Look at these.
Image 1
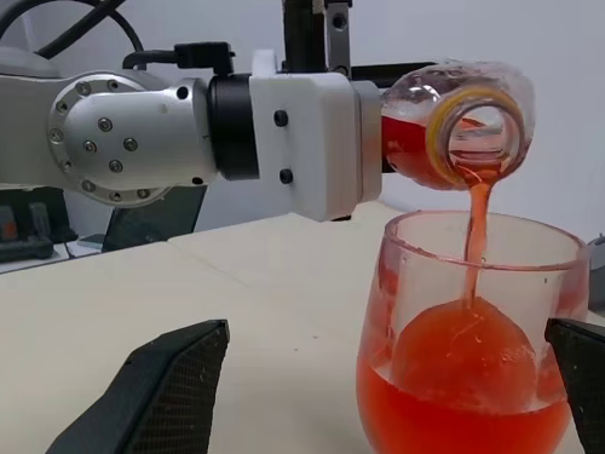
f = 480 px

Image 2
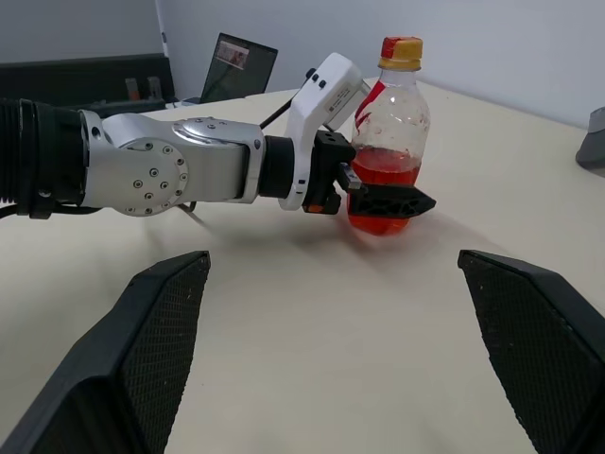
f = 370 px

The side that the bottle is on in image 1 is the right.
